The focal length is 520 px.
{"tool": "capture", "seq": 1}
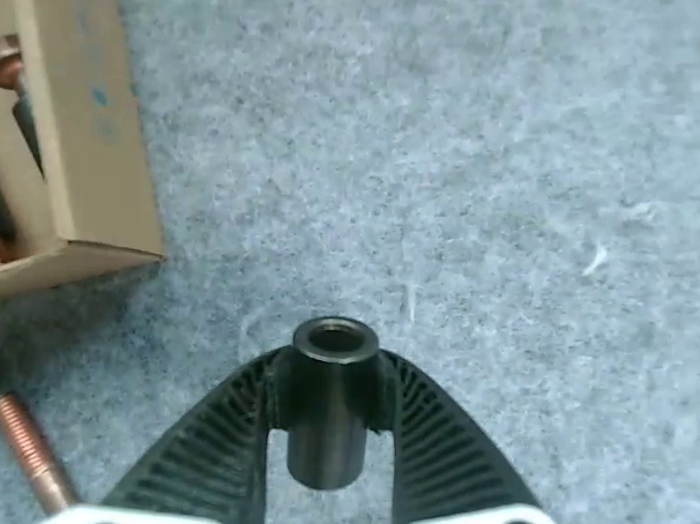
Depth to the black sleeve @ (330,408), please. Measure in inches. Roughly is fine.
4 in.
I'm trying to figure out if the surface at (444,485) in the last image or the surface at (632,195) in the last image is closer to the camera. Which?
The surface at (444,485) in the last image.
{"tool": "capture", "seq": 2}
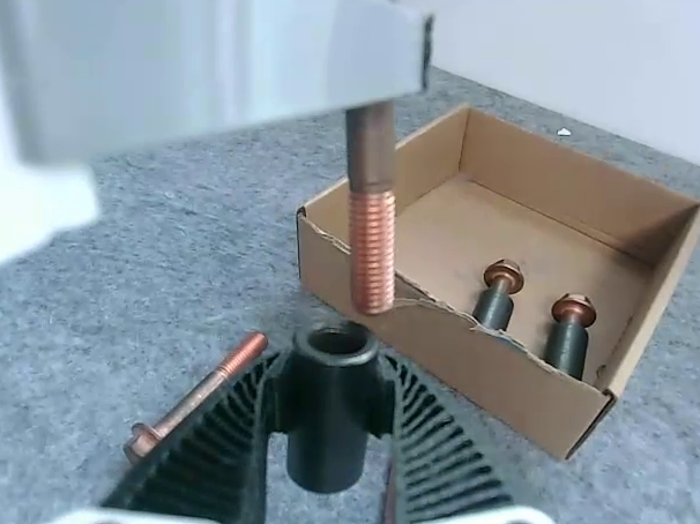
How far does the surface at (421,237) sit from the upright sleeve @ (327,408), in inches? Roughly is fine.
9 in.
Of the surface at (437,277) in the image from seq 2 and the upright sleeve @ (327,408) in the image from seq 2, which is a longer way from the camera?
The surface at (437,277) in the image from seq 2.
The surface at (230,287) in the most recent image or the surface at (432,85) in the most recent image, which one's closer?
The surface at (230,287) in the most recent image.
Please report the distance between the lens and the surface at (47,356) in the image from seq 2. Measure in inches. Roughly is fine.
9 in.
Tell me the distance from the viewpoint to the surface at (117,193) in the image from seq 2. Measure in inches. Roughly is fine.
13 in.
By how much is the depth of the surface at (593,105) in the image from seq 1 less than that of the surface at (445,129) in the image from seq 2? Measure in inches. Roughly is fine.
6 in.
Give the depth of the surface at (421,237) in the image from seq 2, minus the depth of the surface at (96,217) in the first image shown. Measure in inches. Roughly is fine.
7 in.
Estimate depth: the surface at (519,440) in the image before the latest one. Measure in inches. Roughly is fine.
6 in.
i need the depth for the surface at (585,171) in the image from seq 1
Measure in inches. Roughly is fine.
6 in.
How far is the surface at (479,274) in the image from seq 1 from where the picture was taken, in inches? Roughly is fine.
7 in.
